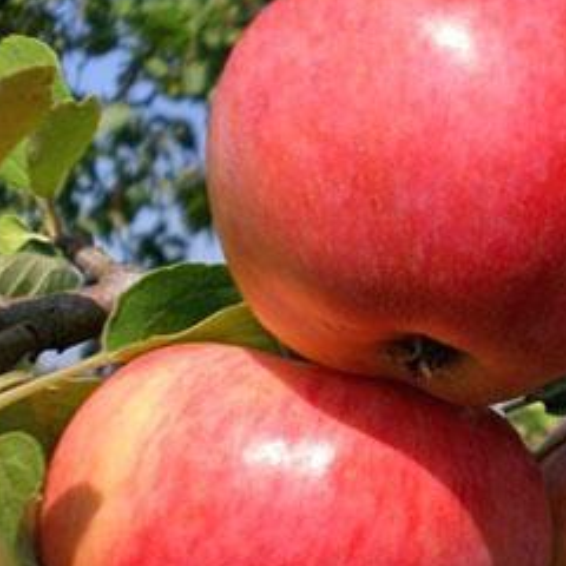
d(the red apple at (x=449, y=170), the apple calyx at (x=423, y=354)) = 4 cm
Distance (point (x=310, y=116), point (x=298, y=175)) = 1 cm
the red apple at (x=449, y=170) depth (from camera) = 41 cm
